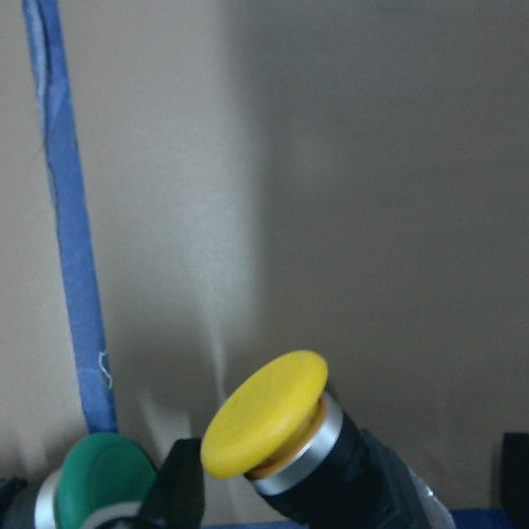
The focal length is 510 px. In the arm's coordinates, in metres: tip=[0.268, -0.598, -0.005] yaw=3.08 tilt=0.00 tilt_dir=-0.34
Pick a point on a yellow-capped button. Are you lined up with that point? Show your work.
Yellow-capped button: pixel (262, 421)
Spot straight below the gripper: (347, 449)
Offset right in the image ≈ -0.023 m
Offset up in the image ≈ 0.026 m
Image right, in the arm's axes = (cos(yaw), sin(yaw)) = (cos(3.08), sin(3.08)) = (-0.998, 0.062)
Image up, in the arm's axes = (-sin(yaw), cos(yaw)) = (-0.062, -0.998)
Move = offset right × image right + offset up × image up = -0.023 × (-0.998, 0.062) + 0.026 × (-0.062, -0.998) = (0.021, -0.027) m
Target = tip + move = (0.268, -0.598) + (0.021, -0.027) = (0.289, -0.625) m
Length of the move = √(0.021² + (-0.027)²) = 0.034 m
Lined up (within 0.02 m)? 0.034 ≥ 0.02, so no
